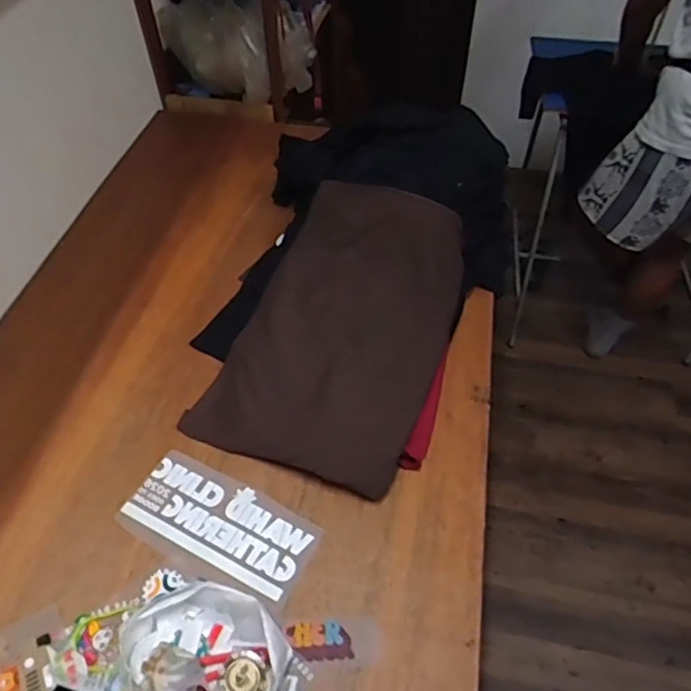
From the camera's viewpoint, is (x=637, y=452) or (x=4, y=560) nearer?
(x=4, y=560)

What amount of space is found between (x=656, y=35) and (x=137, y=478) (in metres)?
1.676

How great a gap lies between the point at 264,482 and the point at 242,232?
1.954 ft

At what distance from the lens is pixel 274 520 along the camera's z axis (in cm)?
86.7

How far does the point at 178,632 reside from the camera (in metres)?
0.757

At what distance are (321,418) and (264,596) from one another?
275mm

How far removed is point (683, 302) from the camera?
2088mm

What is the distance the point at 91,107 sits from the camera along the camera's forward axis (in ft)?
4.267

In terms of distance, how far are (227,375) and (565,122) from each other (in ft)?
3.838

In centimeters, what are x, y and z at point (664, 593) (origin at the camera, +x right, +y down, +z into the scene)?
(84.6, 65.9, 158.3)

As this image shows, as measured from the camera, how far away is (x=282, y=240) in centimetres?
118.8

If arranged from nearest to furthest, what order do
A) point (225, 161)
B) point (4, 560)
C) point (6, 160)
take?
point (4, 560), point (6, 160), point (225, 161)

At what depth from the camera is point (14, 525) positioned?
858mm

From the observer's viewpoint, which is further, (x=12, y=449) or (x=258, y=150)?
(x=258, y=150)

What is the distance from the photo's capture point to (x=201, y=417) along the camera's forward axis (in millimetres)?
982

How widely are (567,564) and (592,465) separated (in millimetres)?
339

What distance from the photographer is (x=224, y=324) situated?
3.714 feet

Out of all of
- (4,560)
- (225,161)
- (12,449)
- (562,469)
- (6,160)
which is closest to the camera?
(4,560)

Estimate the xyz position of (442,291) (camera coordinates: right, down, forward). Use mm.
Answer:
(170, -94, 1041)

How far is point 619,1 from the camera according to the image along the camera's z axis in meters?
1.516

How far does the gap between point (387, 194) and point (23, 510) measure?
752mm

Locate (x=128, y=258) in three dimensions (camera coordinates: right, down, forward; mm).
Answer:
(-442, -177, 1217)

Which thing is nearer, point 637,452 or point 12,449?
point 12,449
